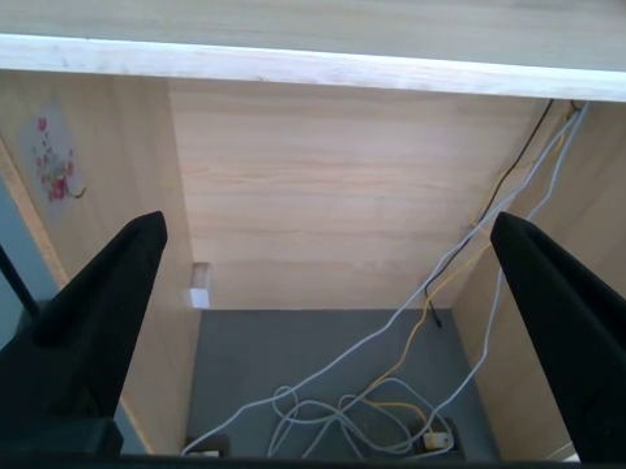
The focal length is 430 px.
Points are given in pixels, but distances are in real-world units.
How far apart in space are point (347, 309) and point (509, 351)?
428 mm

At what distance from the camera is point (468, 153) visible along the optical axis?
0.899 meters

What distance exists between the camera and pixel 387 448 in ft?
3.367

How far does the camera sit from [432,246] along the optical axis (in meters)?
1.096

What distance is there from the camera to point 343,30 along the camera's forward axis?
24.0 cm

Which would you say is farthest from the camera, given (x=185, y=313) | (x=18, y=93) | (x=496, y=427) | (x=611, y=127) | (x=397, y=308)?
(x=397, y=308)

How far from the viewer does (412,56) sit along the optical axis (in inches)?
8.45

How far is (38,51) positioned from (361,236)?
887 mm

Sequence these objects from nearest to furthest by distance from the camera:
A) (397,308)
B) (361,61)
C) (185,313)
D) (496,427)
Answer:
(361,61)
(185,313)
(496,427)
(397,308)

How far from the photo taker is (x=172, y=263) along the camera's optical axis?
815mm

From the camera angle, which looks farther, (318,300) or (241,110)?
(318,300)

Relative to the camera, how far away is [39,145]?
0.311 meters

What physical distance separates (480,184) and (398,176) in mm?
190

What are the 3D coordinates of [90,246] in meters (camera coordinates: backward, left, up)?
(-0.406, 0.209, -0.012)

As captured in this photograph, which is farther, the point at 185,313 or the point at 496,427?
the point at 496,427

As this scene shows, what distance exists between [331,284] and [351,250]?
0.451 ft

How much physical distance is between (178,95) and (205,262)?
43.4 cm

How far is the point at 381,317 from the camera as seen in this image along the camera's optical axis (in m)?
1.243

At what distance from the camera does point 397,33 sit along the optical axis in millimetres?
247

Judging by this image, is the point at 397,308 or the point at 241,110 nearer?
the point at 241,110

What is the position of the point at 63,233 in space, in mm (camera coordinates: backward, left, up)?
(-348, 201, 0)

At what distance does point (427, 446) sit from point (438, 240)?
0.495m

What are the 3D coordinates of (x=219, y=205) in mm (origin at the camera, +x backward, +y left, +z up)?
(-929, 197, 61)
